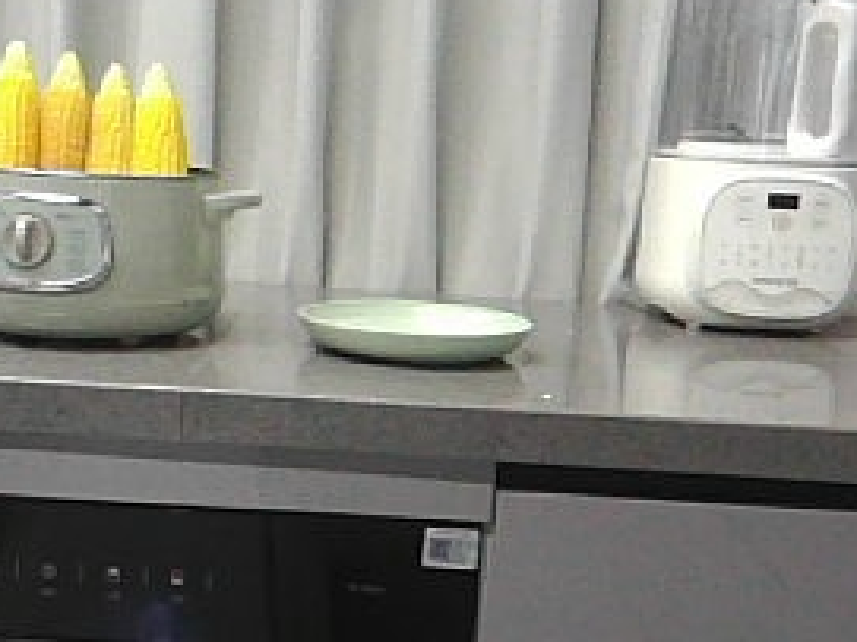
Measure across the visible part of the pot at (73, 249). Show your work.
Actual size ≈ 12.4 cm
Endpoints: (69, 338), (78, 174)
Size in the image = √((78 − 69)² + (338 − 174)²) = 164 px
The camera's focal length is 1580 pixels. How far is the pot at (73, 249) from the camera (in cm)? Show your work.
Distance = focal length × actual size / size in the image = 1580 × 12.4 / 164 = 119.5 cm
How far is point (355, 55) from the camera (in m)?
1.705
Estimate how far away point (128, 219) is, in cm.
120.6
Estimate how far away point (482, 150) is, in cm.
172.5
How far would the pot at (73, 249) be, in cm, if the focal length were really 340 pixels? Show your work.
Distance = focal length × actual size / size in the image = 340 × 12.4 / 164 = 25.7 cm
